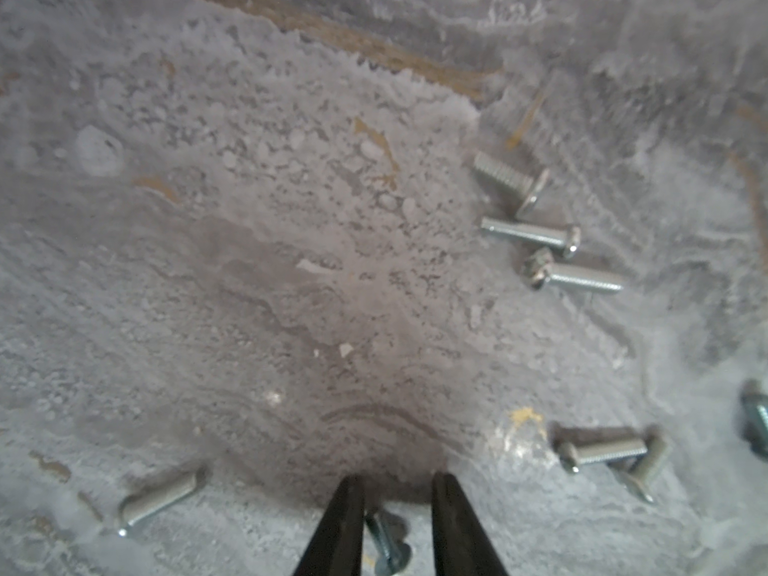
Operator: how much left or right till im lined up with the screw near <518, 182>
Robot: About 2.6 cm right.
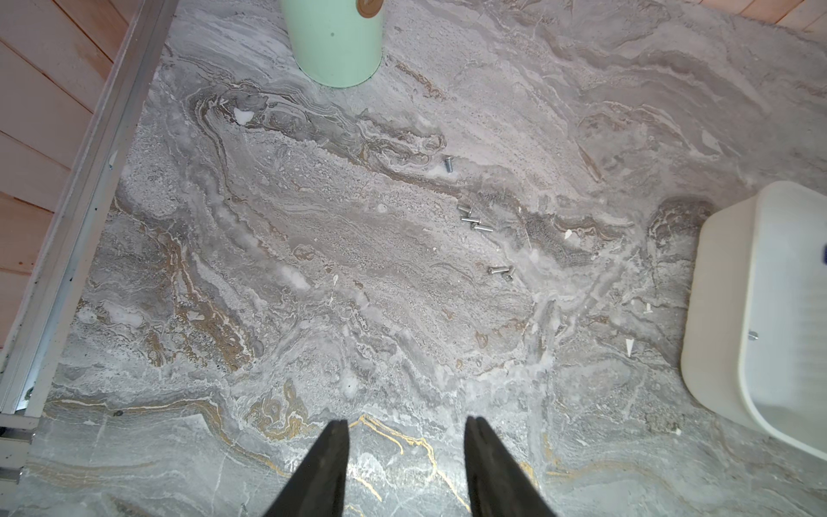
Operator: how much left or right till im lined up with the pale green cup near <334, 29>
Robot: About 6.7 cm left.
